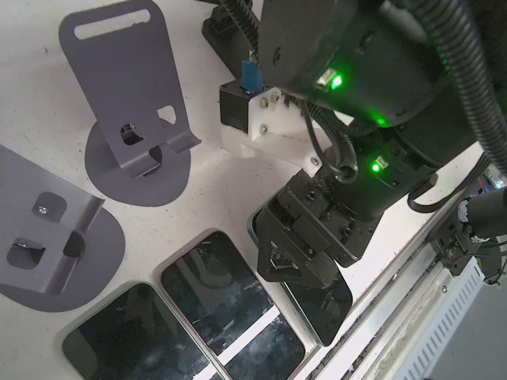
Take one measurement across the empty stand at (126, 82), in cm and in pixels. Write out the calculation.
True size ≈ 14.1 cm
Edge pixels: (108, 5), (155, 206)
Size in pixels = √((155 - 108)² + (206 - 5)²) = 206 px
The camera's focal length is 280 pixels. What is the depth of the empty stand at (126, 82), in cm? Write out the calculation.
Depth = focal length · true size / size in pixels = 280 · 14.1 / 206 = 19.2 cm
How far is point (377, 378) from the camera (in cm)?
31.3
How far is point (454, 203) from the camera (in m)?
0.438
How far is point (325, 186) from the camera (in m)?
0.182
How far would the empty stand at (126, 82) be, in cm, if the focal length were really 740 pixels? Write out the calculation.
Depth = focal length · true size / size in pixels = 740 · 14.1 / 206 = 50.7 cm
